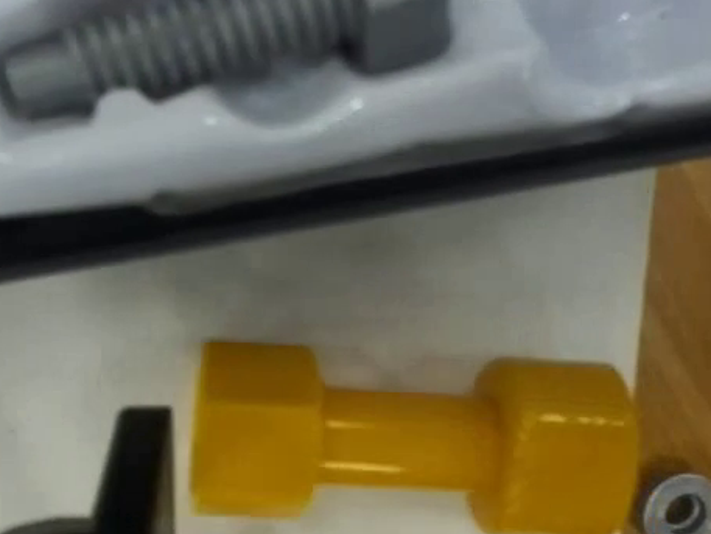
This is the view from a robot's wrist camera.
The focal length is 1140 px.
Give the depth of the grey bolt seen at (227, 22) relative to the camera.
13.6 cm.
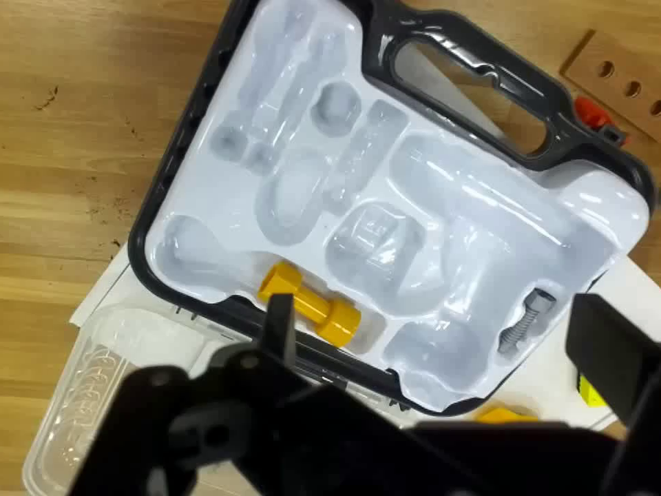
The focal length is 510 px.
Give the depth of the grey toy screw seen at (527, 320) relative to the camera.
34.3 cm.
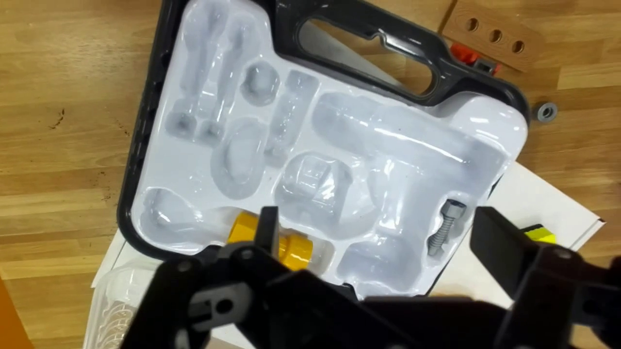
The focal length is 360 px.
Give the depth of the gray bolt seen at (444, 230) relative to the camera.
30.4 cm.
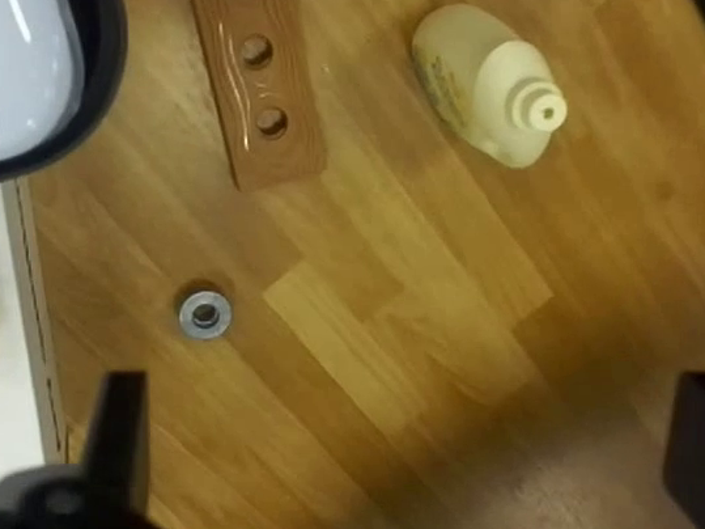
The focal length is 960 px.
Give the depth of the nut seen at (204, 316) relative to the camera.
44.9 cm.
